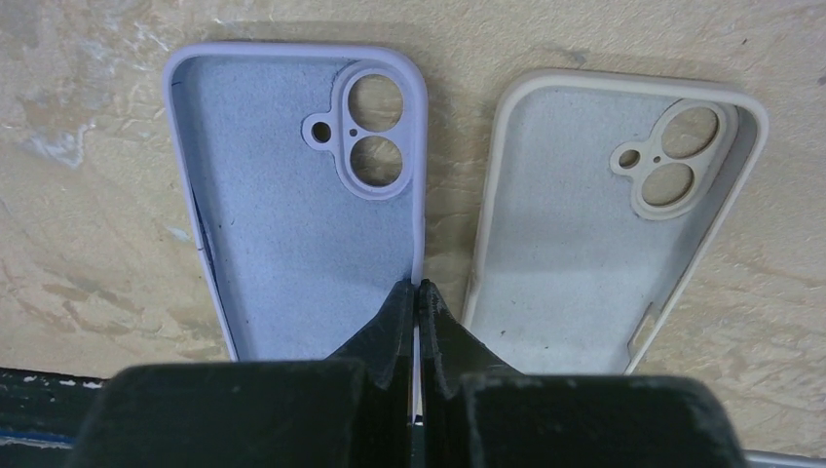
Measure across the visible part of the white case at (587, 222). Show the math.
True size ~ 8.0 cm
Edge pixels: (482, 205), (709, 242)
Apparent size = sqrt((709 - 482)**2 + (242 - 205)**2) = 230 px
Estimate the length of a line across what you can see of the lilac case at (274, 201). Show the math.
True size ~ 7.9 cm
Edge pixels: (186, 201), (423, 201)
Apparent size = 423 - 186 = 237 px
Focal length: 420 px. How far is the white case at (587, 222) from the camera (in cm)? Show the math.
Distance = focal length * true size / apparent size = 420 * 8.0 / 230 = 14.6 cm
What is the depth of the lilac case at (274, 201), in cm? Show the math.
Distance = focal length * true size / apparent size = 420 * 7.9 / 237 = 14.0 cm
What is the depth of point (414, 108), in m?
0.12
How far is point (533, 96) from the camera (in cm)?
12.3
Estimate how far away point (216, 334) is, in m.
0.20
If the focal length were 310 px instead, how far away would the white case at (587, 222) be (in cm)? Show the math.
Distance = focal length * true size / apparent size = 310 * 8.0 / 230 = 10.8 cm
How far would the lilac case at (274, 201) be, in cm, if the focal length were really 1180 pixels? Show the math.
Distance = focal length * true size / apparent size = 1180 * 7.9 / 237 = 39.3 cm
